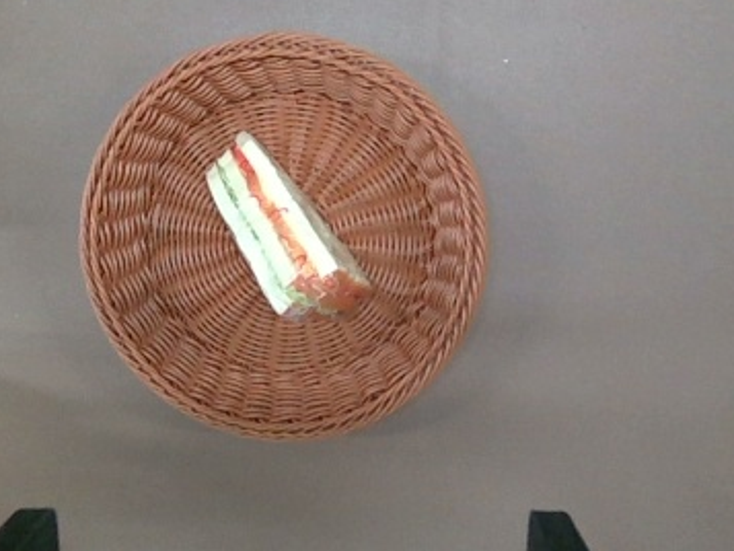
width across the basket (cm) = 29.1
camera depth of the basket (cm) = 62.0
